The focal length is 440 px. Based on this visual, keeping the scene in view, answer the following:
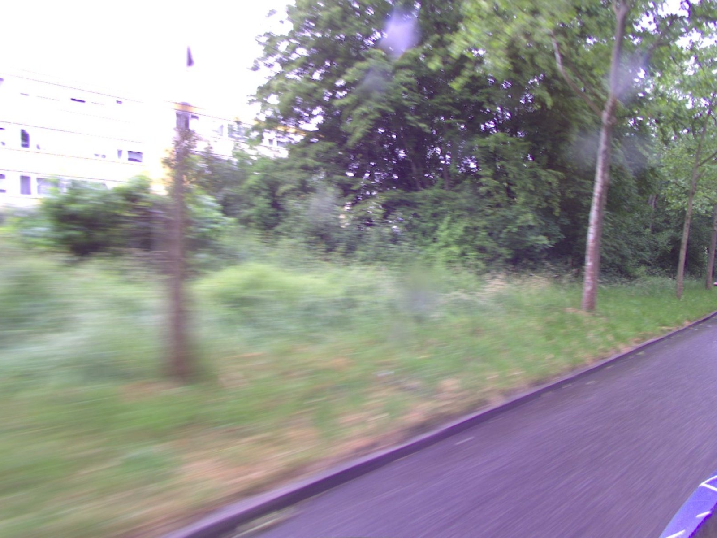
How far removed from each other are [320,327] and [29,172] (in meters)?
27.7

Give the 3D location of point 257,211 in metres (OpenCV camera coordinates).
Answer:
(-3.76, -2.04, 16.53)

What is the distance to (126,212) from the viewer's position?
9.80 metres

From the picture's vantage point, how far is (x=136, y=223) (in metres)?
9.37

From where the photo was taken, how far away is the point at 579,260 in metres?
21.0

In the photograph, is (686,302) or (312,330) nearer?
(312,330)

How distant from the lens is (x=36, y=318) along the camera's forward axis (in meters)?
5.88

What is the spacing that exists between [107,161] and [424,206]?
22.2m

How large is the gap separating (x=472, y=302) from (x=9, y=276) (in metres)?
8.68

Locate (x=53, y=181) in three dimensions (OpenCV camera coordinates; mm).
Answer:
(-6552, -1797, 9527)

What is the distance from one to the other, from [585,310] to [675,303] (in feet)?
20.4

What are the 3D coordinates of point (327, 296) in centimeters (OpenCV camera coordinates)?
(-51, 44, 739)

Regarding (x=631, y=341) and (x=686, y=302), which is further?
(x=686, y=302)

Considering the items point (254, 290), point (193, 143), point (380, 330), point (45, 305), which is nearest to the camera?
point (193, 143)

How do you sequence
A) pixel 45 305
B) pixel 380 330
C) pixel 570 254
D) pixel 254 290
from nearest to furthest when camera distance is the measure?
pixel 45 305 < pixel 254 290 < pixel 380 330 < pixel 570 254

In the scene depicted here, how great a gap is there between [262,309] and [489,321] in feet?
14.4

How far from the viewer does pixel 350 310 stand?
8489mm

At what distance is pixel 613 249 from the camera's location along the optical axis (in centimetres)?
2097

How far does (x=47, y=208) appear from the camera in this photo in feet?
31.8

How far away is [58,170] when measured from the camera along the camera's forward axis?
9548mm

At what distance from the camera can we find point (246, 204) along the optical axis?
16753 mm

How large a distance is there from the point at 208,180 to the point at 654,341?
626 inches

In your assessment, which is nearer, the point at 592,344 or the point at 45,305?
the point at 45,305
